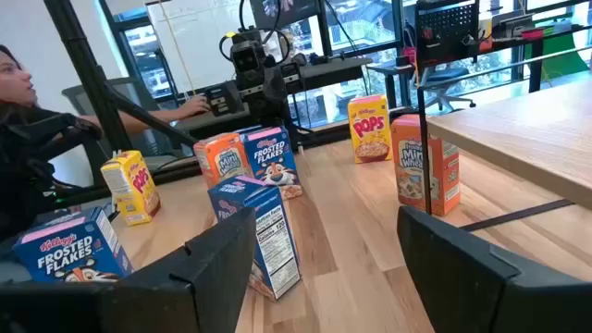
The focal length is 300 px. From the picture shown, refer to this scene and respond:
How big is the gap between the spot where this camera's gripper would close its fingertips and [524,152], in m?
0.17

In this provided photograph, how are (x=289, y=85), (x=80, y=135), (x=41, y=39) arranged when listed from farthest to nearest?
(x=41, y=39) → (x=80, y=135) → (x=289, y=85)

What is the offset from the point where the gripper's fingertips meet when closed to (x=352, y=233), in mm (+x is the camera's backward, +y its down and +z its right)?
(-292, 70, 57)

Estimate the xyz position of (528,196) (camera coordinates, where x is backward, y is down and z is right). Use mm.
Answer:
(-393, 39, 299)

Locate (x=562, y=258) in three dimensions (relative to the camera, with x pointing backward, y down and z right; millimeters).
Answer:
(-292, 90, 256)

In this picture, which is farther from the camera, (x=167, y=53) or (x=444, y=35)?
(x=167, y=53)

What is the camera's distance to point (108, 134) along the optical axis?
68.9 centimetres

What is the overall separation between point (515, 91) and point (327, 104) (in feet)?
7.20

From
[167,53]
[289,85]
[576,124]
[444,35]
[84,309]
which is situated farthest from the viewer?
[167,53]

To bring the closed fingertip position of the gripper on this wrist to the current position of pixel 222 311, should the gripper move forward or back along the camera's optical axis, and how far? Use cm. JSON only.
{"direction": "back", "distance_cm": 3.4}

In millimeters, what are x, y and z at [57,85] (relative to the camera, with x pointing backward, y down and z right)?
(-2607, -718, -2147)

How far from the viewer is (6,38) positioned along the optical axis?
237.3 cm

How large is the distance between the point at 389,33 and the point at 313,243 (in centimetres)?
371.7

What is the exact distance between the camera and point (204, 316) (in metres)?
0.07

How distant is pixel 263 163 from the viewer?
1.638 ft

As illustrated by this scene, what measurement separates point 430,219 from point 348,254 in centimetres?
28.8

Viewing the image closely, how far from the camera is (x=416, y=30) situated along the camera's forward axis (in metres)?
2.13

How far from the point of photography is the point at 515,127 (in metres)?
0.24

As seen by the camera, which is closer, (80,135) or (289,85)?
(289,85)

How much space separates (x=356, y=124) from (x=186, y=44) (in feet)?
9.86

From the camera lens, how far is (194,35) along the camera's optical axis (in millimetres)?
3007

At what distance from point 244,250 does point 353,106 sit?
51.5 centimetres

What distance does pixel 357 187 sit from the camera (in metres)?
0.52

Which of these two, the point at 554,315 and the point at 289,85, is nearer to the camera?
the point at 554,315

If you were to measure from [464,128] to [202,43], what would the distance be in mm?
3255

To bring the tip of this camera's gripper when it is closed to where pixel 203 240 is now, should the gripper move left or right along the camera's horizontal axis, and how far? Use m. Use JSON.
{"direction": "left", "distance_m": 0.036}

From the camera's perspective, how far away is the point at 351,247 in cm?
37.5
